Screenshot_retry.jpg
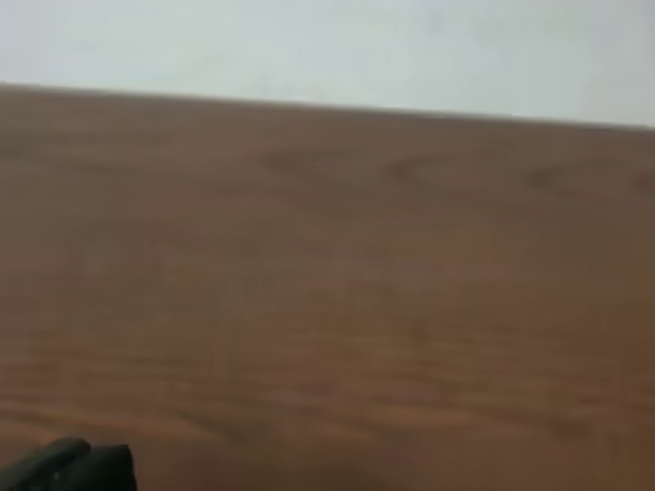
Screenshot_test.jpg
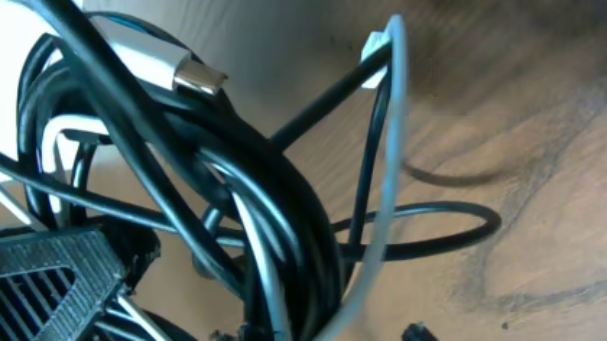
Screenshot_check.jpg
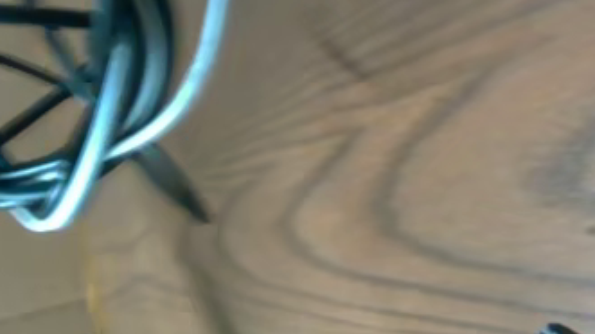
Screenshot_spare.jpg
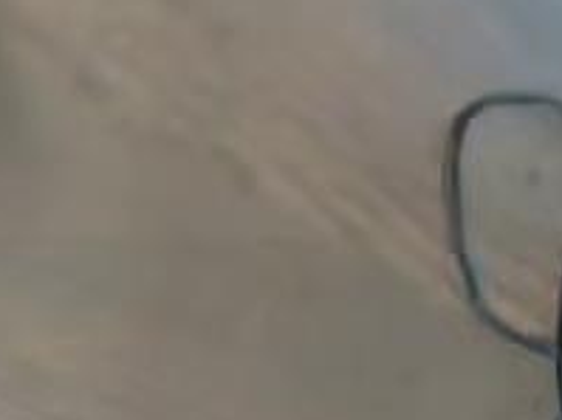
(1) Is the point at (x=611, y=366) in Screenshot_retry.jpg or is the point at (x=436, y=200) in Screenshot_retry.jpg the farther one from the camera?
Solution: point at (x=436, y=200) in Screenshot_retry.jpg
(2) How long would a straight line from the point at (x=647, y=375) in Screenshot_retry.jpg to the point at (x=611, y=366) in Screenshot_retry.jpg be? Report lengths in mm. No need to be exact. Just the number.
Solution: 21
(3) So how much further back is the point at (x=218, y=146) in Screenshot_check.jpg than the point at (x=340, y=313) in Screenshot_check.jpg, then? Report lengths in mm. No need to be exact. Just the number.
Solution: 104
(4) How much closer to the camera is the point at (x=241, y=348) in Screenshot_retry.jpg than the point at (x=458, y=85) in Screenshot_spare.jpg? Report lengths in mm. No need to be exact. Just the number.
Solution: 183
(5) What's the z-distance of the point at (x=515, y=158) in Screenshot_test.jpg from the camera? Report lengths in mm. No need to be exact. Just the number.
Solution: 171
